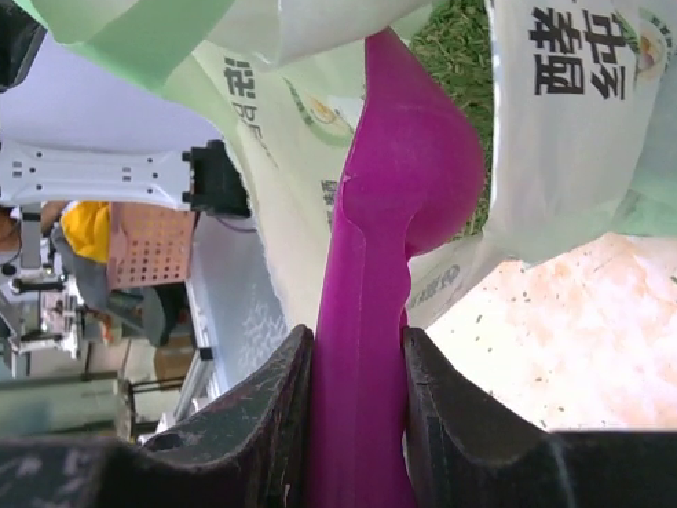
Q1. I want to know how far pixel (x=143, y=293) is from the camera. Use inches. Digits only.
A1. 103.0

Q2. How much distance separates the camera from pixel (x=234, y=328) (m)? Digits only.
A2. 0.953

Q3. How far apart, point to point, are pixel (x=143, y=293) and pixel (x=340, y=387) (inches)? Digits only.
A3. 105.1

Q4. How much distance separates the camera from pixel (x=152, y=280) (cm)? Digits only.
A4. 116.7

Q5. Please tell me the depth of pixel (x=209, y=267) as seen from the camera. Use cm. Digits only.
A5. 107.6

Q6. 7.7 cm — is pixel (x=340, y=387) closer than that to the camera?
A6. no

